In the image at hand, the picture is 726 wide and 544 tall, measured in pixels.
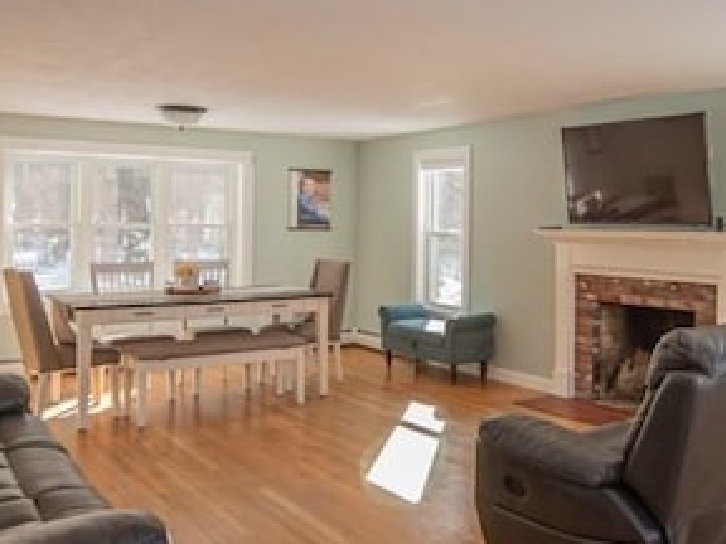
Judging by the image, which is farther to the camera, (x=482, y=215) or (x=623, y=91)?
(x=482, y=215)

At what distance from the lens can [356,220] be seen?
900 cm

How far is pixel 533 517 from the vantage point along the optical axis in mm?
2855

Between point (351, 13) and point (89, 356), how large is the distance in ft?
10.4

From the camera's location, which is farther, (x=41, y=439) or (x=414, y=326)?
(x=414, y=326)

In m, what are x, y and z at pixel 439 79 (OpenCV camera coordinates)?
(0.49, -1.19, 4.98)

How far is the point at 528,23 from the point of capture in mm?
3555

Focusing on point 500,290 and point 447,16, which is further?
point 500,290

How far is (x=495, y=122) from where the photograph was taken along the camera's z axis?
6883mm

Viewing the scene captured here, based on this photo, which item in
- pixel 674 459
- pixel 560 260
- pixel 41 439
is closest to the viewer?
pixel 674 459

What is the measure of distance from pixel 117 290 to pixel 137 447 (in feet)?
6.25

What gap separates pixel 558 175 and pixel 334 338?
228 centimetres

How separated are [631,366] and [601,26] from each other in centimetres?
315

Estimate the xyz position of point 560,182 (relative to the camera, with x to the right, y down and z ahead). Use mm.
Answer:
(1574, -706, 6253)

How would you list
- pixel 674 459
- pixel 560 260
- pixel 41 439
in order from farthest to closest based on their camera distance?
pixel 560 260 → pixel 41 439 → pixel 674 459

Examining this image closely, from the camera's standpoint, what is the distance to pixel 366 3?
11.0ft

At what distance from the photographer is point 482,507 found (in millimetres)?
3099

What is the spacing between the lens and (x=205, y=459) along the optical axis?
478cm

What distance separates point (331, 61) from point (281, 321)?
2.85 m

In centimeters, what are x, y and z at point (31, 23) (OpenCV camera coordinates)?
(-151, -115, 395)

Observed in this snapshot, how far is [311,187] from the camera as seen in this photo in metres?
8.70

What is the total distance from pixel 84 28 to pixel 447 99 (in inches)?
103

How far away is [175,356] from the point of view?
18.8 feet
